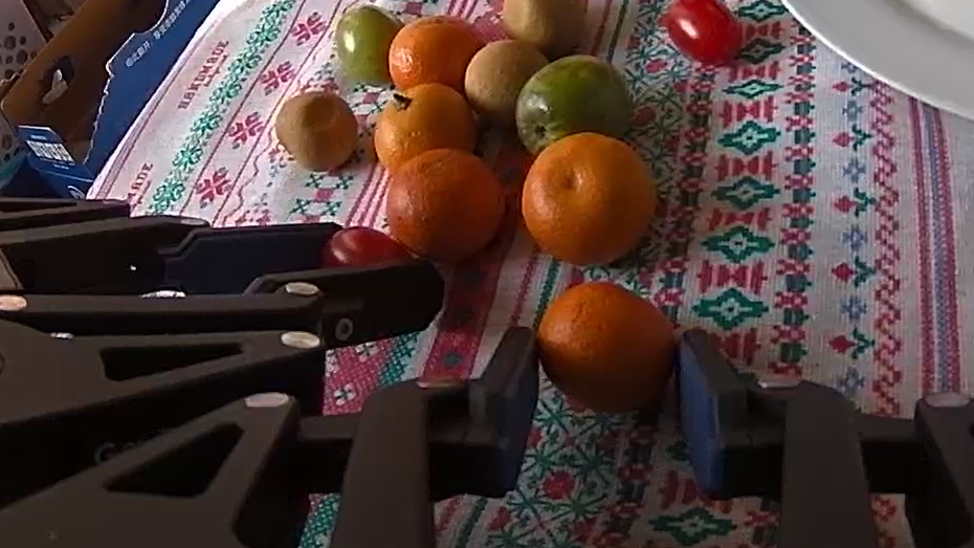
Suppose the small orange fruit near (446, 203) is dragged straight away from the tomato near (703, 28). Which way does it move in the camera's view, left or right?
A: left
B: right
A: left
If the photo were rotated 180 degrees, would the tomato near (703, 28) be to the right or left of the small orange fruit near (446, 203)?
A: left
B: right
A: left
